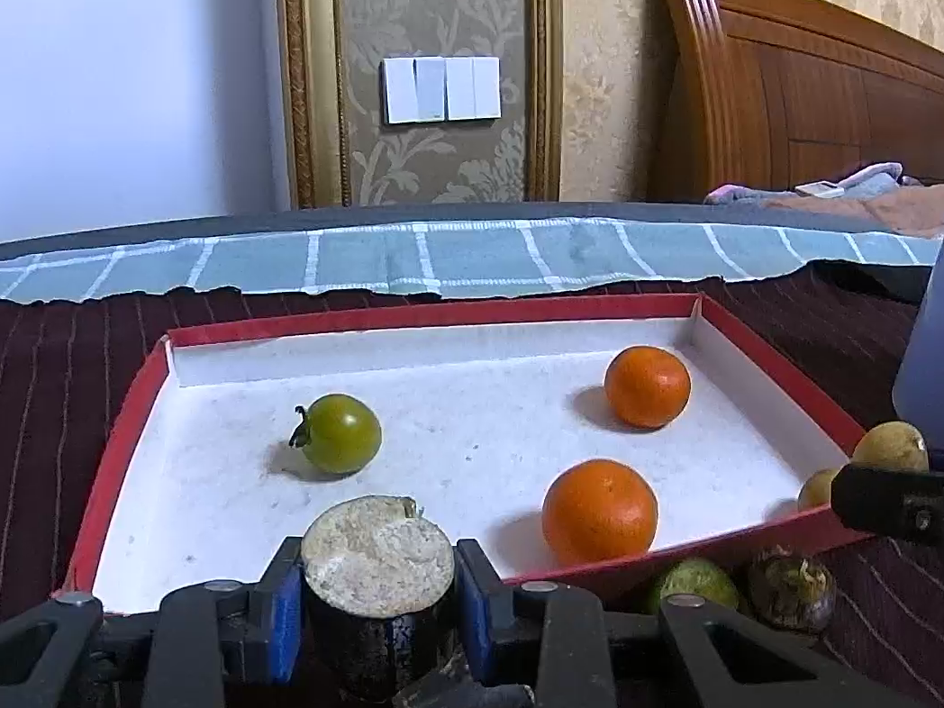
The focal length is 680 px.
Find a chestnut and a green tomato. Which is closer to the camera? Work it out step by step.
Chestnut: at (788, 589), depth: about 19.6 cm
Green tomato: at (338, 431), depth: about 28.1 cm
Depths: 19.6 < 28.1
Closer: chestnut
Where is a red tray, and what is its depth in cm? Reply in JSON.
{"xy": [115, 458], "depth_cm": 25.9}
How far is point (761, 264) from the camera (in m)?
0.524
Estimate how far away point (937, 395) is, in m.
0.281
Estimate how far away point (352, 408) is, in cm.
28.6
